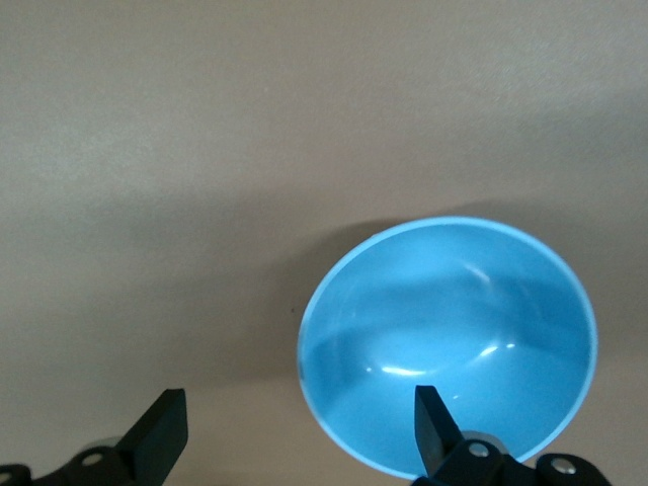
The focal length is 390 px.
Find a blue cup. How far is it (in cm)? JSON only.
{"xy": [462, 306], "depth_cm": 21.8}
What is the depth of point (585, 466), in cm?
9.4
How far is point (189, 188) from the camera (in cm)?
22.2
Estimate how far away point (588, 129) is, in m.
0.20
